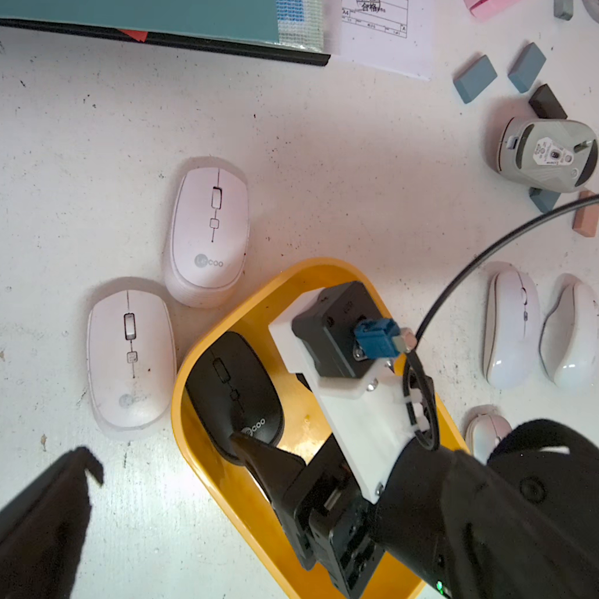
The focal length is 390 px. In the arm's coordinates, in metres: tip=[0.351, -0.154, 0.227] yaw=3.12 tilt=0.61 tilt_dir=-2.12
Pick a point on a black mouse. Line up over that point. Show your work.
Black mouse: pixel (232, 390)
Spot straight below the gripper: (174, 346)
Gap right in the image ≈ 0.043 m
Gap up in the image ≈ -0.032 m
Image right, in the arm's axes = (cos(yaw), sin(yaw)) = (cos(3.12), sin(3.12)) = (-1.000, 0.022)
Image up, in the arm's axes = (-sin(yaw), cos(yaw)) = (-0.022, -1.000)
Move = gap right · image right + gap up · image up = 0.043 · (-1.000, 0.022) + (-0.032) · (-0.022, -1.000) = (-0.042, 0.033) m
New position = tip + move = (0.351, -0.154) + (-0.042, 0.033) = (0.309, -0.121) m
Length of the move = √((-0.042)² + 0.033²) = 0.053 m
Lined up before the move (within 0.02 m)? 0.053 ≥ 0.02, so no
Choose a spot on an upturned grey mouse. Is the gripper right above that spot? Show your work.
Upturned grey mouse: pixel (548, 155)
Spot straight below the gripper: (174, 346)
Gap right in the image ≈ 0.348 m
Gap up in the image ≈ 0.155 m
Image right, in the arm's axes = (cos(yaw), sin(yaw)) = (cos(3.12), sin(3.12)) = (-1.000, 0.022)
Image up, in the arm's axes = (-sin(yaw), cos(yaw)) = (-0.022, -1.000)
Move = gap right · image right + gap up · image up = 0.348 · (-1.000, 0.022) + 0.155 · (-0.022, -1.000) = (-0.351, -0.147) m
New position = tip + move = (0.351, -0.154) + (-0.351, -0.147) = (0.000, -0.301) m
Length of the move = √((-0.351)² + (-0.147)²) = 0.381 m
Lined up (within 0.02 m)? 0.381 ≥ 0.02, so no
